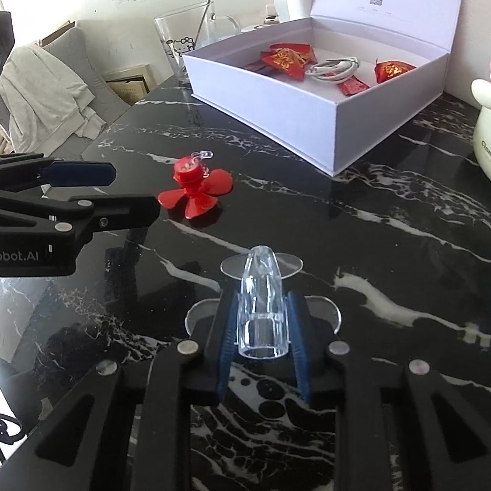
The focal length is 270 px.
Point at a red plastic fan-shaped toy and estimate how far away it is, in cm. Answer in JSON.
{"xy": [197, 182], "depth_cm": 17.7}
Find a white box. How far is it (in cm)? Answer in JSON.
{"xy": [348, 24], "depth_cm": 28.0}
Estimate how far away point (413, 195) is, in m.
0.166
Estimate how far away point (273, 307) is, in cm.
11.0
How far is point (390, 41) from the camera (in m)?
0.252
